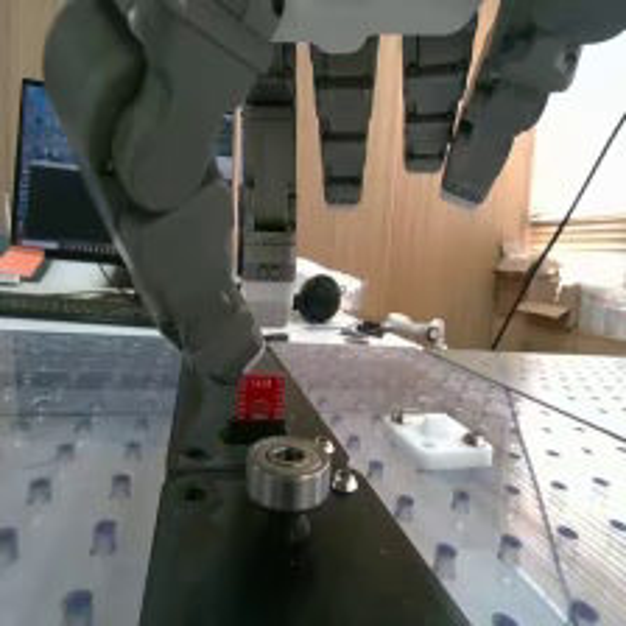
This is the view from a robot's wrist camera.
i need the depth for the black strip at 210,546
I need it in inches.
3.8 inches.
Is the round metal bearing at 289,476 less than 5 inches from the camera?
Yes.
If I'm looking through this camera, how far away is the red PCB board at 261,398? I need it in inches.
6.2 inches.
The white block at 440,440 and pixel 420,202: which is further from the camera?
Pixel 420,202.
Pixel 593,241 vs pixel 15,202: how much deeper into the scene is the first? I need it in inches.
74.3 inches.
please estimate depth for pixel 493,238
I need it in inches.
127.0 inches.
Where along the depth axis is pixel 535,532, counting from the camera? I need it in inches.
5.2 inches.
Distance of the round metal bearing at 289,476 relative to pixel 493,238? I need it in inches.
137.9 inches.
